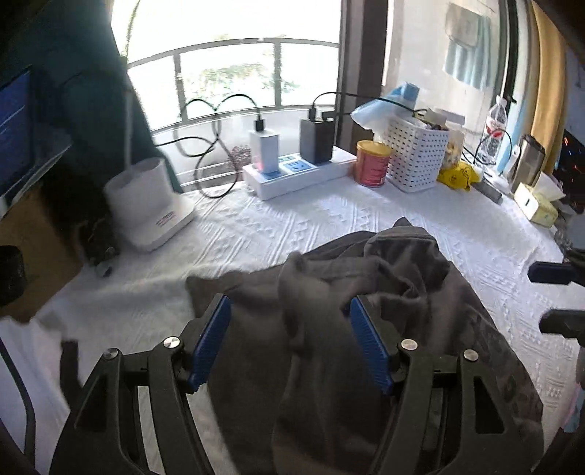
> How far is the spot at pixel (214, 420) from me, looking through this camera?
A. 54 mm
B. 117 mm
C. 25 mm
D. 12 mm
B
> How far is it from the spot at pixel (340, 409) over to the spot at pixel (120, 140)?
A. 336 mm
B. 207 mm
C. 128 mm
A
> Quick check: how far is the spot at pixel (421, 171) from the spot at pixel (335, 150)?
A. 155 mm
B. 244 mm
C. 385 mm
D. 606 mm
A
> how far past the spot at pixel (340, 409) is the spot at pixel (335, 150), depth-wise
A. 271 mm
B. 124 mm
A
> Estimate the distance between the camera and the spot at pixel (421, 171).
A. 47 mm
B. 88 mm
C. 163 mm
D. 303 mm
D
